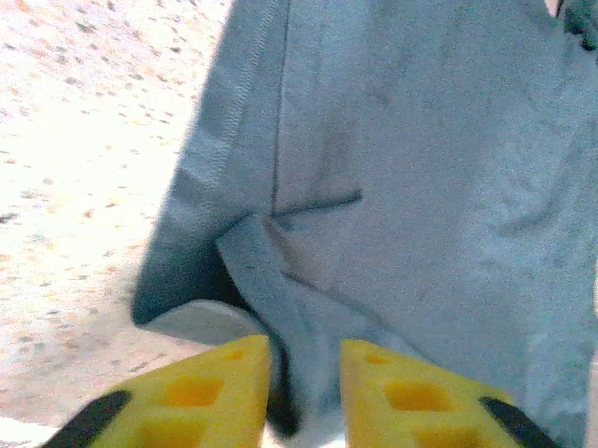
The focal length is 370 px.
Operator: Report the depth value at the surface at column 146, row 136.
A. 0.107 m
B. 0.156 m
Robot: B
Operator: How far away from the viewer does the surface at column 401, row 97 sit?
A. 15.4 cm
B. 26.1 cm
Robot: B
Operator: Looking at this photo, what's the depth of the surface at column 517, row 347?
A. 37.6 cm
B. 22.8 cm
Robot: A
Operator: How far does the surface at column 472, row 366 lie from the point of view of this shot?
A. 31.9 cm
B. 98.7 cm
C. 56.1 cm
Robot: A
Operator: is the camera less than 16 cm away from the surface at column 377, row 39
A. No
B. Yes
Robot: A
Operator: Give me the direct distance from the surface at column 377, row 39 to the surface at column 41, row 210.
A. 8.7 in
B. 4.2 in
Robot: A
